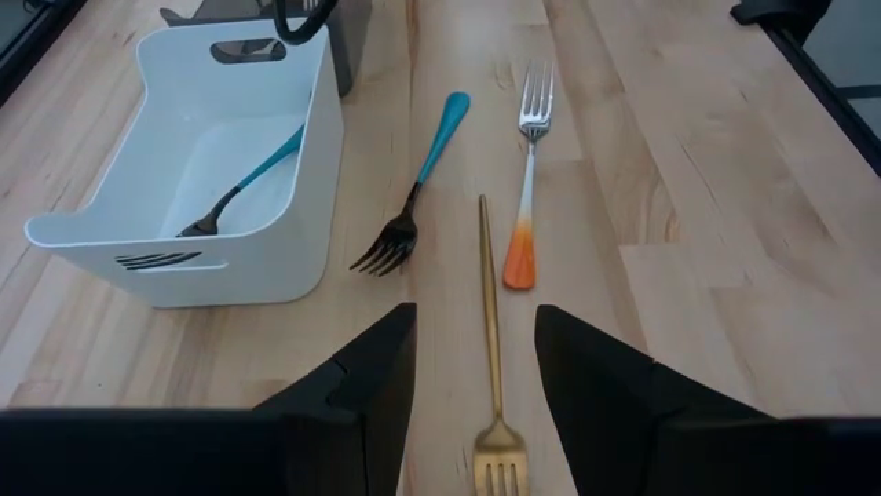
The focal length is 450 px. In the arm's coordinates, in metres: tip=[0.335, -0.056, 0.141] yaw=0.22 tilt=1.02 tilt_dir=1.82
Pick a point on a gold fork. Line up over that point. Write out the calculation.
Gold fork: pixel (492, 360)
Going straight down, the gripper lands at: (480, 471)
Error right in the picture ≈ 0.009 m
Error up in the picture ≈ 0.056 m
Picture right, in the arm's axes = (cos(yaw), sin(yaw)) = (cos(0.22), sin(0.22)) = (0.976, 0.218)
Picture up, in the arm's axes = (-sin(yaw), cos(yaw)) = (-0.218, 0.976)
Move = error right × picture right + error up × picture up = 0.009 × (0.976, 0.218) + 0.056 × (-0.218, 0.976) = (-0.003, 0.057) m
Target = tip + move = (0.335, -0.056) + (-0.003, 0.057) = (0.332, 0.001) m
Distance to move = √((-0.003)² + 0.057²) = 0.057 m
Already lined up (within 0.02 m)? 0.057 ≥ 0.02, so no
